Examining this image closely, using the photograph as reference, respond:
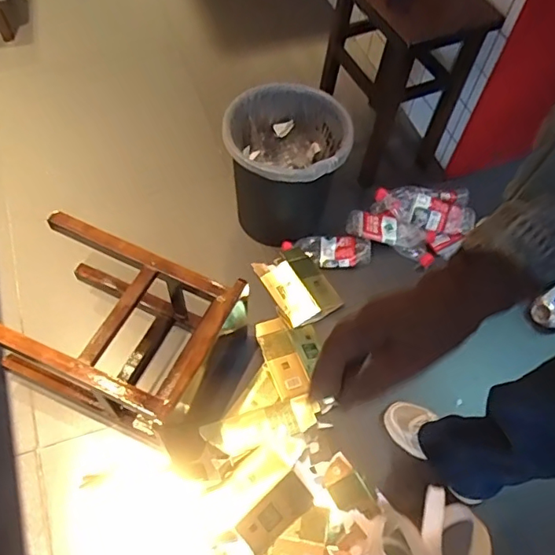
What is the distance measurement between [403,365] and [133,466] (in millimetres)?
838

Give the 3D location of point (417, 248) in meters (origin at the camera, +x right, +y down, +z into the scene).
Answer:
(0.367, -0.077, 1.412)

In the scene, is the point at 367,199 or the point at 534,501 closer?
the point at 534,501

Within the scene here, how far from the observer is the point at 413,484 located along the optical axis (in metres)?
1.076

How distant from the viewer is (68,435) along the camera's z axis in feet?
3.577

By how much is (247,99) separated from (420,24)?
1.575 ft

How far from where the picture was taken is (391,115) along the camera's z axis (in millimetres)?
1358

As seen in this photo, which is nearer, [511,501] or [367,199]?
[511,501]

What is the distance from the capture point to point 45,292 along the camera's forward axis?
129.4 cm

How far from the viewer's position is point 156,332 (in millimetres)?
1238

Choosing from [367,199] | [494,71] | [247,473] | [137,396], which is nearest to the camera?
[137,396]

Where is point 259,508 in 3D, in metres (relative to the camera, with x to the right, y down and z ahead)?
(-0.033, 0.435, 0.968)

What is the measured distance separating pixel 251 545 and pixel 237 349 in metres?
0.428

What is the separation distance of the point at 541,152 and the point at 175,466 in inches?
33.75

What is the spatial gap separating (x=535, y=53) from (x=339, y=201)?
1.938ft

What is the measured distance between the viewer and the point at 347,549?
3.170 ft

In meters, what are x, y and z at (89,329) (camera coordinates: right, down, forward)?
(-0.470, 0.130, 1.279)

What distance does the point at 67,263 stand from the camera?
1.313 meters

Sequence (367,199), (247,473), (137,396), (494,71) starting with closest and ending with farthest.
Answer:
(137,396) < (247,473) < (494,71) < (367,199)

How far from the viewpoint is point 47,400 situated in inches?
44.50

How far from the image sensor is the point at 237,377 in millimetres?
1191

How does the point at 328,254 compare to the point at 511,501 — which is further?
the point at 328,254

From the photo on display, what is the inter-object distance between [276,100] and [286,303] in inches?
19.61
